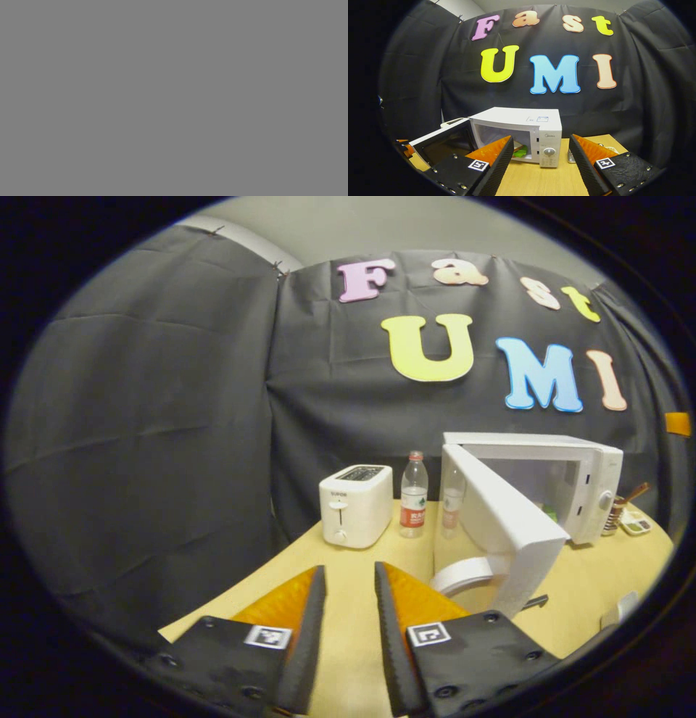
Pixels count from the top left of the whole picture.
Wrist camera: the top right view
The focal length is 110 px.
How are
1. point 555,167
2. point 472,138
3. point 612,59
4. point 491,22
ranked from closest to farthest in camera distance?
1. point 555,167
2. point 472,138
3. point 612,59
4. point 491,22

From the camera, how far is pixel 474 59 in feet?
2.732

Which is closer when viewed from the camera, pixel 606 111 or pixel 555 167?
pixel 555 167

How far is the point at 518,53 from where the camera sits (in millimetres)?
763

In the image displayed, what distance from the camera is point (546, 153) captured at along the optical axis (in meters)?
0.354

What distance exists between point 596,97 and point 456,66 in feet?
3.937

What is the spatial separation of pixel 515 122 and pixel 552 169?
287mm

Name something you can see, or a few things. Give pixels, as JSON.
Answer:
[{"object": "pale wooden table", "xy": [539, 185]}]

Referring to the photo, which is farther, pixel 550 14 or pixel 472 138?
pixel 550 14

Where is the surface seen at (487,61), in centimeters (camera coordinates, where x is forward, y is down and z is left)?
(81.0, -32.5, 28.9)

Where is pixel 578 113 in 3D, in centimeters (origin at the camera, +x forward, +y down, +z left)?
(67.0, 12.3, -38.1)

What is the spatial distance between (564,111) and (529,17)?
0.965m

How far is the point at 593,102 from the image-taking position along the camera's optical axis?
2.090 feet

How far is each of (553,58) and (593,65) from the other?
0.312 metres

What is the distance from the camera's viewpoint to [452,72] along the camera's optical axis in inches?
33.98

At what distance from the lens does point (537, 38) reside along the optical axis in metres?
0.727

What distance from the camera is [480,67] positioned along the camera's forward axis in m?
0.822

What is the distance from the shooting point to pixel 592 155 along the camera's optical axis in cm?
8.0
